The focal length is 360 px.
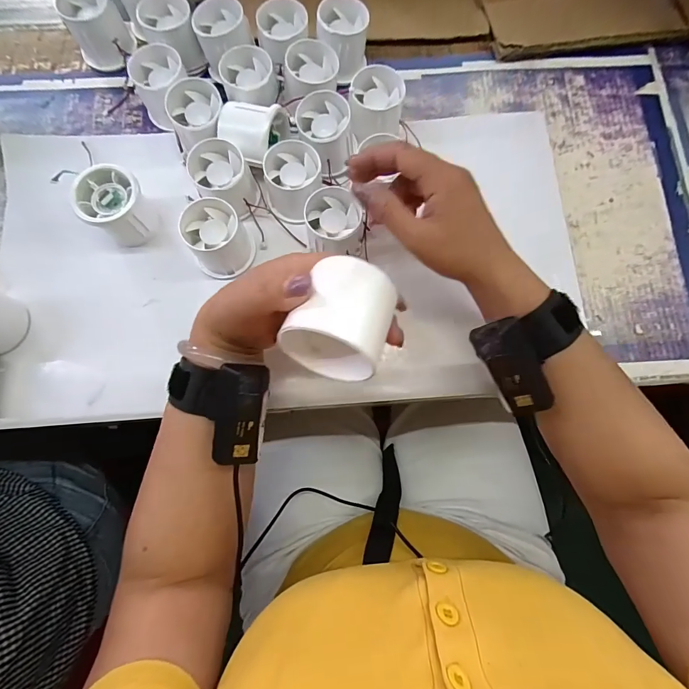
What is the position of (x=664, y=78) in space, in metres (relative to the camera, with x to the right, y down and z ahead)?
(0.349, -0.291, 0.397)

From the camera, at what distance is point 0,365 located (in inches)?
12.87

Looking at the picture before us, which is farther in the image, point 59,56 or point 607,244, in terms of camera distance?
point 59,56

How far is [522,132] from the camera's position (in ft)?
1.270

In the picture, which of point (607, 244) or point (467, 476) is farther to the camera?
point (467, 476)

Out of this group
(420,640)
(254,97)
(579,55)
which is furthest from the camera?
(579,55)

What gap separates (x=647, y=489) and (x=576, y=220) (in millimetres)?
254

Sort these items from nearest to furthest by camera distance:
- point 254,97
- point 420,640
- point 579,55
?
point 420,640
point 254,97
point 579,55

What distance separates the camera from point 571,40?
0.387 metres

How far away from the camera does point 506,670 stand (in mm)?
186

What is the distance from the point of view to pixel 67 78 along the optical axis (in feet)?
1.313

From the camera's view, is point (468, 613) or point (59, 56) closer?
point (468, 613)

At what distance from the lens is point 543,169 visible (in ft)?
1.247

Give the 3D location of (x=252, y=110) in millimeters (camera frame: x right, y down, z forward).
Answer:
(-83, -211, 327)

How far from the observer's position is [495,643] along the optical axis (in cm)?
19.7

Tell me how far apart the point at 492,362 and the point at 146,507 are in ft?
0.888

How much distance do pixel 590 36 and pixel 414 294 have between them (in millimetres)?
340

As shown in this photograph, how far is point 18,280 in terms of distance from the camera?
1.139 ft

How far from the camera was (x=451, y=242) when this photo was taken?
0.808 ft

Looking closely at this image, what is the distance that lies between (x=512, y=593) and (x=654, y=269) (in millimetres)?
333

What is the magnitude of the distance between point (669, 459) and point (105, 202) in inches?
19.19

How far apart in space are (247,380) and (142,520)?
14.1cm

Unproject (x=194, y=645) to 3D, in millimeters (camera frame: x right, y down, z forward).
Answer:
(-93, 187, 226)
